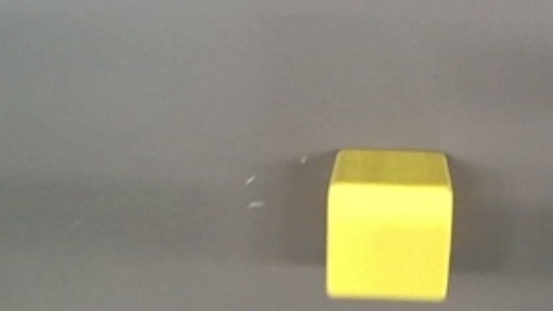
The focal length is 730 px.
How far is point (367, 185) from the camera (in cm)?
28.9
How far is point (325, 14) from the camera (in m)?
0.320
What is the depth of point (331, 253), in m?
0.289
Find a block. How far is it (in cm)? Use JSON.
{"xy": [389, 227], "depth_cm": 28.6}
